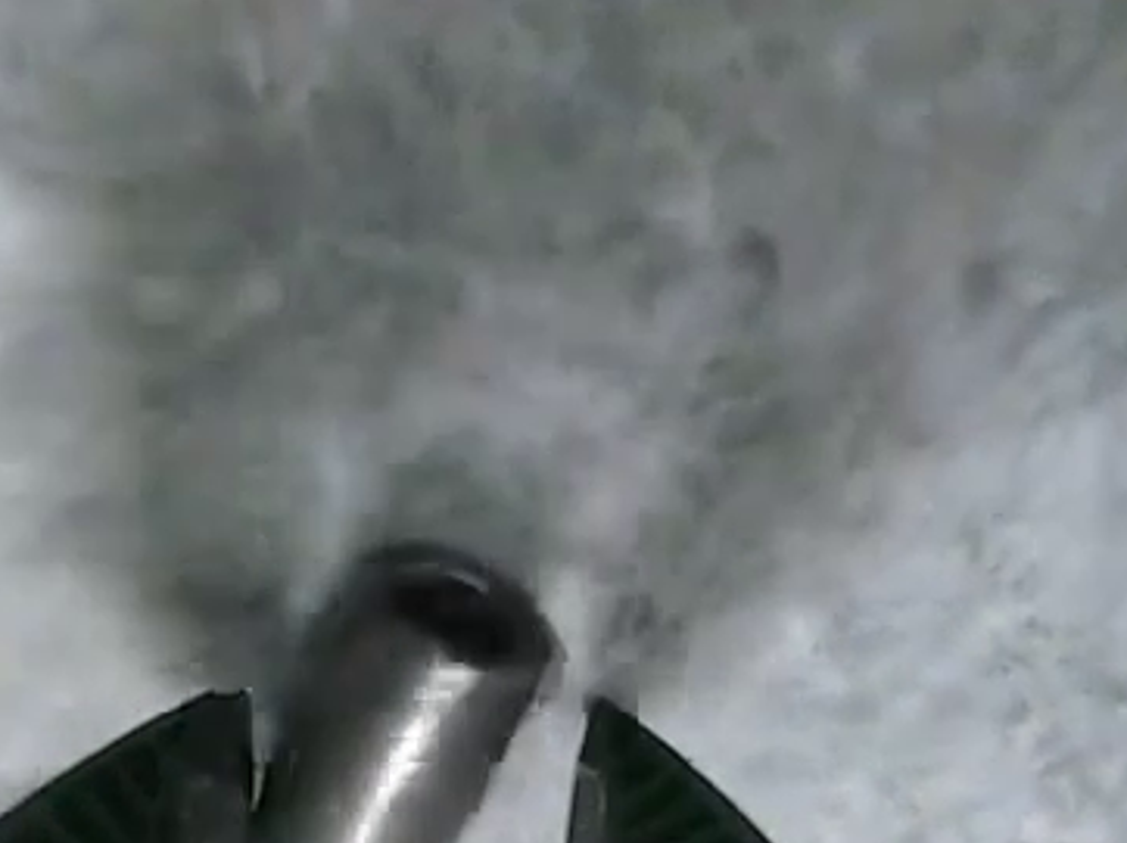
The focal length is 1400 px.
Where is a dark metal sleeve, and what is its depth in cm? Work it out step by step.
Location: (384, 735)
Opposite edges: (284, 703), (476, 811)
Apparent size = sqrt((476 - 284)^2 + (811 - 703)^2) = 220 px
Physical size ≈ 1.9 cm
Distance from the camera = focal length * physical size / apparent size = 1400 * 1.9 / 220 = 12.1 cm
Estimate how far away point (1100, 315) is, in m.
0.113
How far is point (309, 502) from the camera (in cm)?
11.8
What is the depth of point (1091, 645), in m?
0.129
